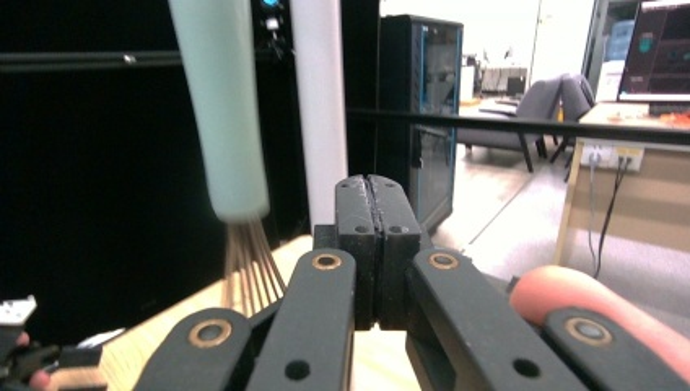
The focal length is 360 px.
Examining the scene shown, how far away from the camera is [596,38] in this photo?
3.601m

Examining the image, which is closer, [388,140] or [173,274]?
[173,274]

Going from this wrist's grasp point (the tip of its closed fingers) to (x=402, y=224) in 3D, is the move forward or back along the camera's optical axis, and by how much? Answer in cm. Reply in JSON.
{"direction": "back", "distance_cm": 2.9}

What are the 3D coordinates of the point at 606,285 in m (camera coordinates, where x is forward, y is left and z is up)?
(1.548, -1.156, -0.399)

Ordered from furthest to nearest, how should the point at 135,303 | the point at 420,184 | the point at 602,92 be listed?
1. the point at 602,92
2. the point at 420,184
3. the point at 135,303

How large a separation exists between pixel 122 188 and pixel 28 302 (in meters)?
0.780

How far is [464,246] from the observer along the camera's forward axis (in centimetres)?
191.1

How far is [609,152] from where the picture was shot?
120.2 cm

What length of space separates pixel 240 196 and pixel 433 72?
170.1cm

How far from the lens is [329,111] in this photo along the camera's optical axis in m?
0.153

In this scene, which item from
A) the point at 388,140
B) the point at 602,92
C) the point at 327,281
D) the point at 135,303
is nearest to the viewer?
the point at 327,281

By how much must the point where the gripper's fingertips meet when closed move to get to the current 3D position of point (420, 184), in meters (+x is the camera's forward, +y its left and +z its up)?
(1.635, -0.369, 0.058)

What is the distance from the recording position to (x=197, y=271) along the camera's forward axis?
128.7cm

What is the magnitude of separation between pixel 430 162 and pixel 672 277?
3.896 feet

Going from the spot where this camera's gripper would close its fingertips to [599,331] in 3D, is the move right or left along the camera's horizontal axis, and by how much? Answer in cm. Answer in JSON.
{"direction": "right", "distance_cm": 3.1}

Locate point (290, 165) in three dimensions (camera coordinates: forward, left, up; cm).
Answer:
(151.5, 22.9, 12.8)

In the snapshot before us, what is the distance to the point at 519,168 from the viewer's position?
3.029 metres

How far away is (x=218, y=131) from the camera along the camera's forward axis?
13.0cm

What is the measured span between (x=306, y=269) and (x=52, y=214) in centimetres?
115.0

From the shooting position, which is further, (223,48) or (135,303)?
(135,303)

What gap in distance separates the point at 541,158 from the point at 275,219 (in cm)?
269.5

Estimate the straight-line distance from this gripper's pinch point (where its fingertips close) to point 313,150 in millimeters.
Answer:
60

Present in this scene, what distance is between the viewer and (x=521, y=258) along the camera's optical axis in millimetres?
1776

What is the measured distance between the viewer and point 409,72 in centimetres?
139.9

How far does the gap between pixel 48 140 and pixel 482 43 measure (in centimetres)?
461.4

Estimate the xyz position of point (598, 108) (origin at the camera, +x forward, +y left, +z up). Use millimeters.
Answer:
(1476, -1068, 366)

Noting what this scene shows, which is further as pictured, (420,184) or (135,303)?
(420,184)
